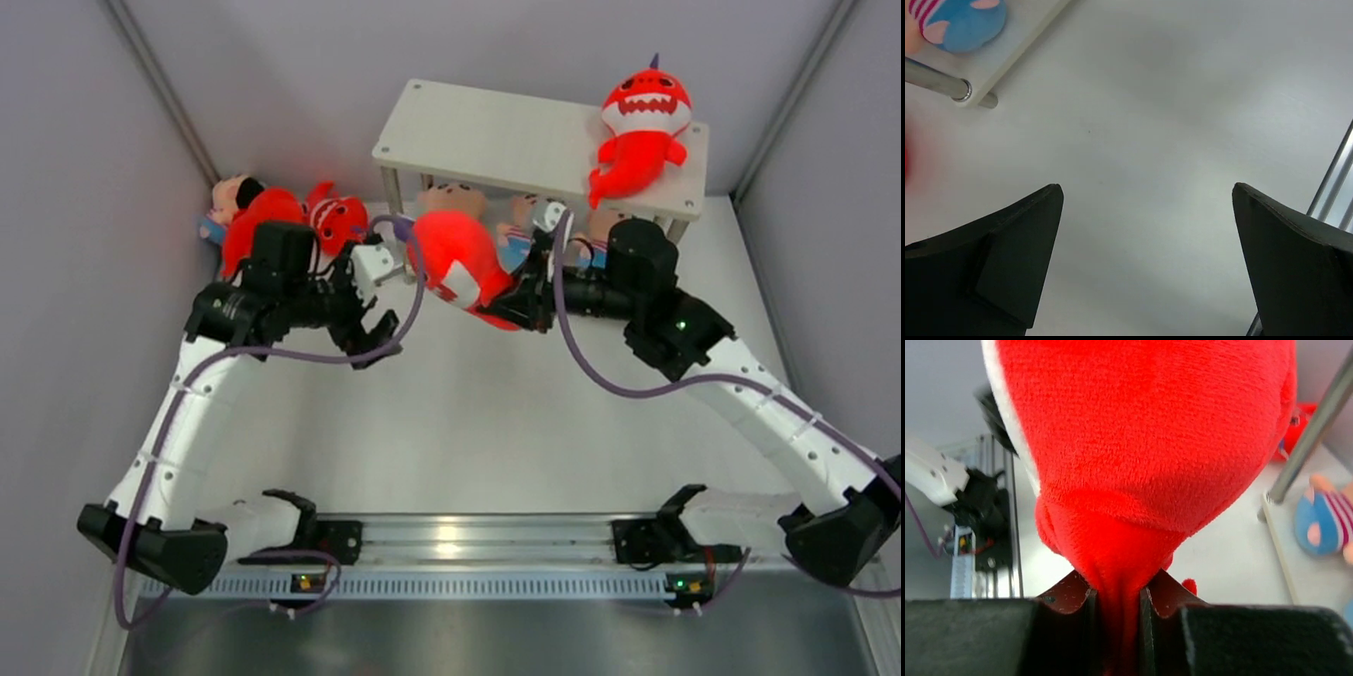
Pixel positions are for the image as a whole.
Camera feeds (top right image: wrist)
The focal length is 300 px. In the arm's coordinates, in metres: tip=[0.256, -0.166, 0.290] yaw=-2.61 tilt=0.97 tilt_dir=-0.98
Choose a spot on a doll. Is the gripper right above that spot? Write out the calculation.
Doll: pixel (953, 12)
Spot straight below the gripper: (1167, 185)
Gap right in the picture ≈ -0.217 m
Gap up in the picture ≈ 0.186 m
Picture right, in the arm's axes = (cos(yaw), sin(yaw)) = (cos(-2.61), sin(-2.61)) = (-0.862, -0.507)
Picture up, in the arm's axes = (-sin(yaw), cos(yaw)) = (0.507, -0.862)
Move = gap right * picture right + gap up * picture up = -0.217 * (-0.862, -0.507) + 0.186 * (0.507, -0.862) = (0.281, -0.050) m
New position = tip + move = (0.256, -0.166) + (0.281, -0.050) = (0.537, -0.216) m
Distance to move = sqrt(0.281^2 + (-0.050)^2) = 0.285 m
Lined up (within 0.02 m)? 0.285 >= 0.02, so no
